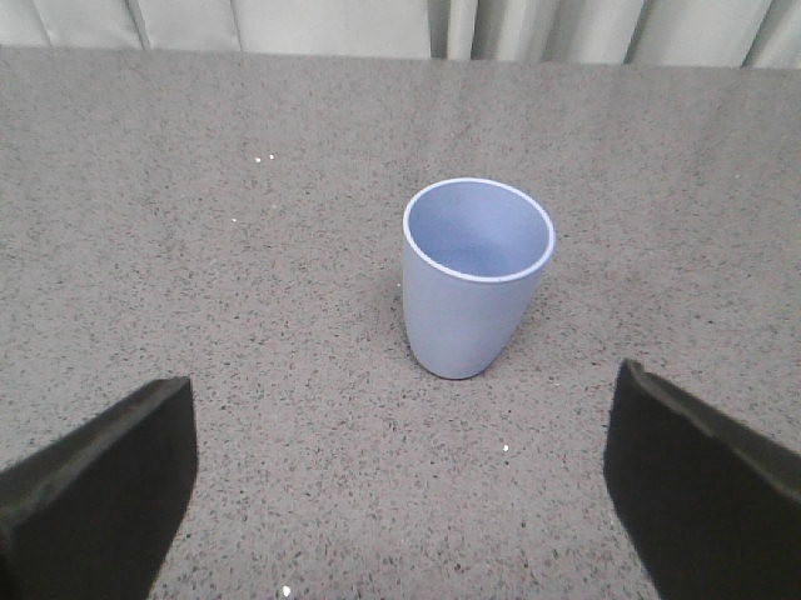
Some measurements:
Please tell me how long the cup seen at (479,243) is.
a: 114 mm b: 58 mm
Answer: a
Verify: width of the cup seen at (479,243) > 41 mm?
a: Yes b: No
Answer: a
